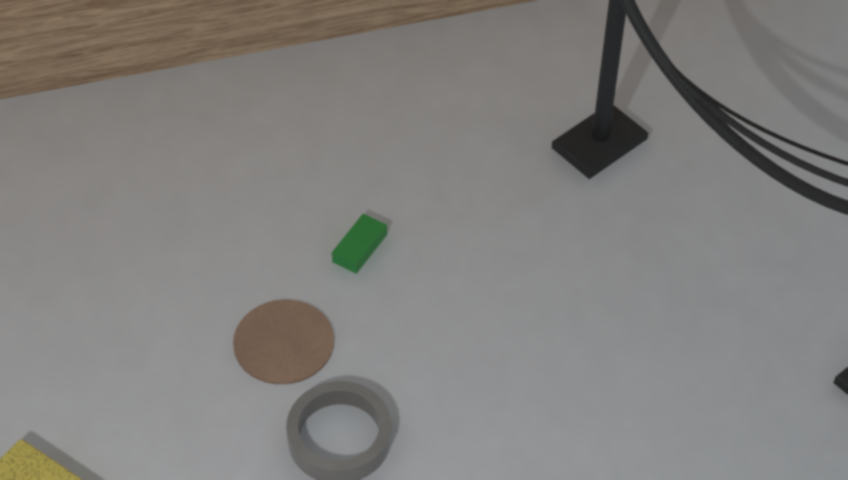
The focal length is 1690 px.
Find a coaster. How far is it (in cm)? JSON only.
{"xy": [283, 342], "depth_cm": 166.4}
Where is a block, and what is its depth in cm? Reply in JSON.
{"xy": [359, 243], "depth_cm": 172.5}
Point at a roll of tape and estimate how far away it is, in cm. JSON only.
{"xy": [341, 397], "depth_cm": 161.5}
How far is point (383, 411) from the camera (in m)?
1.592
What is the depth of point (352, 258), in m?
1.713
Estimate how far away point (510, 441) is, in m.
1.601
